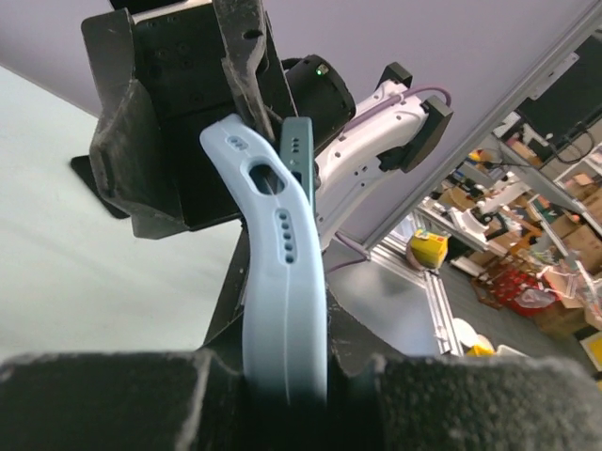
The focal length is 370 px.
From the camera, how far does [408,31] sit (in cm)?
70.0

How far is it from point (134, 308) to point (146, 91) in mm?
453

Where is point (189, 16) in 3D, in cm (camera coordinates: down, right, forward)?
(-9.5, -5.2, 16.4)

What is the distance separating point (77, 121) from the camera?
0.73 meters

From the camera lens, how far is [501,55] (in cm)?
71.5

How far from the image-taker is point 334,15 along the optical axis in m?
0.69

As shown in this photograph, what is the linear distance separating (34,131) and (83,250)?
276 millimetres

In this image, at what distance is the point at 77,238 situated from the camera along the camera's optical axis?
1.826 ft

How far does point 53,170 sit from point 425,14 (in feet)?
2.37

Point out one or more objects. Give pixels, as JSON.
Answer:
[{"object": "phone", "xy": [297, 155]}]

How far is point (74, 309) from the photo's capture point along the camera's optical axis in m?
0.48

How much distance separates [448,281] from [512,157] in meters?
2.27

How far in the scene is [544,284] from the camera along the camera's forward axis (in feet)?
10.76

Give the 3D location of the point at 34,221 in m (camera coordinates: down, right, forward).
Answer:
(-0.010, -0.398, 0.536)

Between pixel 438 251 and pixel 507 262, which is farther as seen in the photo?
pixel 507 262

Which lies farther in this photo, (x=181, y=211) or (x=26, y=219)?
(x=26, y=219)

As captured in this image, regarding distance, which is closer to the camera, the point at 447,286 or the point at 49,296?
the point at 49,296

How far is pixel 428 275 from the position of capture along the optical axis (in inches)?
43.11
